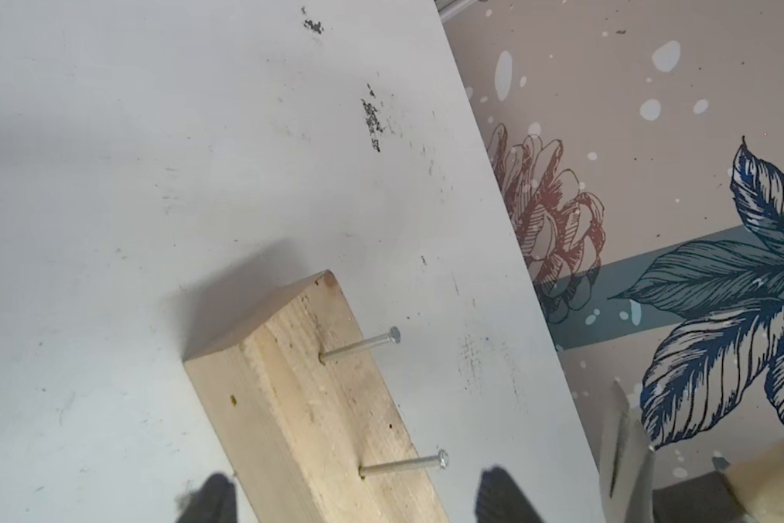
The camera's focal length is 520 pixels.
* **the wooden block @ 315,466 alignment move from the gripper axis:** 0.017 m to the left, 0.110 m down
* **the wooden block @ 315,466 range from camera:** 0.224 m
